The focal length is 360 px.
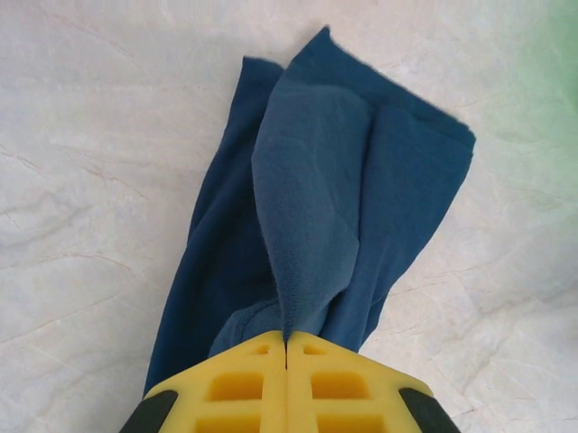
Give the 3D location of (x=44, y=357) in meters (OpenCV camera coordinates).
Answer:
(-0.168, 0.099, 0.247)

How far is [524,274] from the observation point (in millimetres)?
318

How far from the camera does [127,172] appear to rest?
26.8 centimetres

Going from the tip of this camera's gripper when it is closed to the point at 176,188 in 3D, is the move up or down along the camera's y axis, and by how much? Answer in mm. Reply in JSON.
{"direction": "up", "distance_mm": 58}

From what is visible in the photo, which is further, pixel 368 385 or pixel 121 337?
pixel 121 337

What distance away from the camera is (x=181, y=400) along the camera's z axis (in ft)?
0.200

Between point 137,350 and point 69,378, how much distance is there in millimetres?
49

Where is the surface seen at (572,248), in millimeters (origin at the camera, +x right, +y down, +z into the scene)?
(271, 29, 329)

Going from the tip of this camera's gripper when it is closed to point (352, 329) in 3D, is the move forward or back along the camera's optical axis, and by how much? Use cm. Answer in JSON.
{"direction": "forward", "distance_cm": 17.3}

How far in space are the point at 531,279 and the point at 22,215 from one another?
1.387 feet

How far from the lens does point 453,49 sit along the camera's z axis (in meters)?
0.328

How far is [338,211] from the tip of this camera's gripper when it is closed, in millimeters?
183

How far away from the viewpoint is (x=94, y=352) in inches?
9.93

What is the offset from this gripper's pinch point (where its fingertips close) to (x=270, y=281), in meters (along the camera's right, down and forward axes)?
(-0.011, 0.013, 0.172)

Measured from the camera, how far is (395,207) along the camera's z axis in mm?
290

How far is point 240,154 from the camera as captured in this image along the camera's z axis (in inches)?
10.92

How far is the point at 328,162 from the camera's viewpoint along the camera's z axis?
0.265 m

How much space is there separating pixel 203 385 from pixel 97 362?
232mm

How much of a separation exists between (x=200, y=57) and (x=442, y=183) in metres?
0.230

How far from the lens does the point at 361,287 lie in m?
0.270

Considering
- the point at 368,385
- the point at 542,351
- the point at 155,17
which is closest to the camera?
the point at 368,385

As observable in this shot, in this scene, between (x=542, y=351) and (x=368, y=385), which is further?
(x=542, y=351)

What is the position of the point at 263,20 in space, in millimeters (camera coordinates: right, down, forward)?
(-17, -167, 298)

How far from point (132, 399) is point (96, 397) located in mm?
25

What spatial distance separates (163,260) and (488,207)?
0.927 feet

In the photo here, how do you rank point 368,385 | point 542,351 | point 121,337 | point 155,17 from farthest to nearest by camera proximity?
point 542,351 → point 155,17 → point 121,337 → point 368,385
